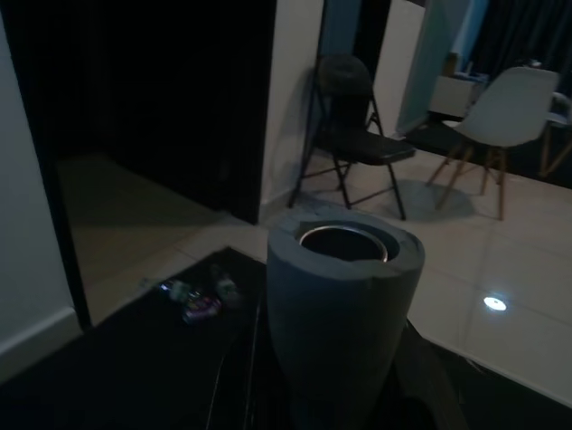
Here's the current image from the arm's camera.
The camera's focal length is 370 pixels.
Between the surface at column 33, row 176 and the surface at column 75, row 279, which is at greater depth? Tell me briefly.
the surface at column 75, row 279
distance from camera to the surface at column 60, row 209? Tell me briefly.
It's 93.2 cm away.
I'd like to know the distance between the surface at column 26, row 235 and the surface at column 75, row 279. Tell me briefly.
My estimate is 21.2 cm.
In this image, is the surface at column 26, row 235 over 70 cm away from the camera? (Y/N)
Y
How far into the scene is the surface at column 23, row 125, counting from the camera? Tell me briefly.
It's about 80.7 cm away.
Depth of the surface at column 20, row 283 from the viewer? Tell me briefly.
92.1 cm or so.
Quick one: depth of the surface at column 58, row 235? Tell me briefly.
About 95.7 cm.
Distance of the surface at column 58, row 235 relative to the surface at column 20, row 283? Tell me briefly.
Around 14.3 cm.
